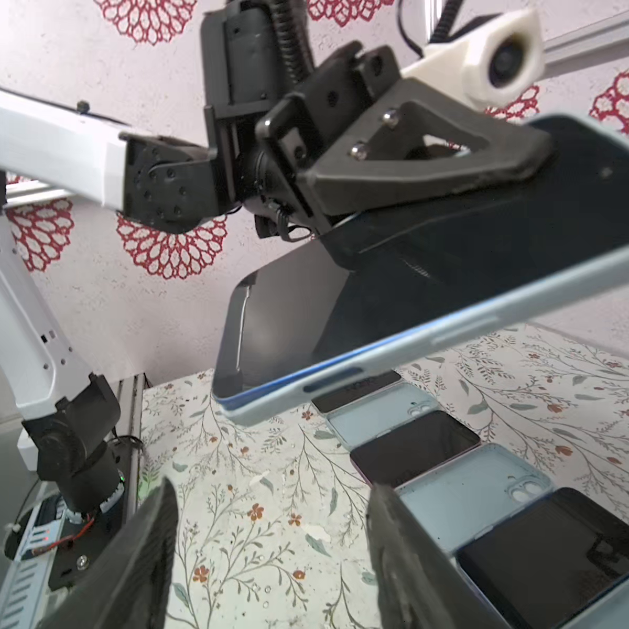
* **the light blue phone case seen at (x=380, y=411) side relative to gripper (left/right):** right
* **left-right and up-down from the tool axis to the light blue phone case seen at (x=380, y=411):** 15 centimeters right; 26 centimeters down
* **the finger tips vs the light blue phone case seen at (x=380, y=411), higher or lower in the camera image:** lower
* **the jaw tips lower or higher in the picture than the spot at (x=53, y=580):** higher
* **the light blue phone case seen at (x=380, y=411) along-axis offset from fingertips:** 33 centimeters
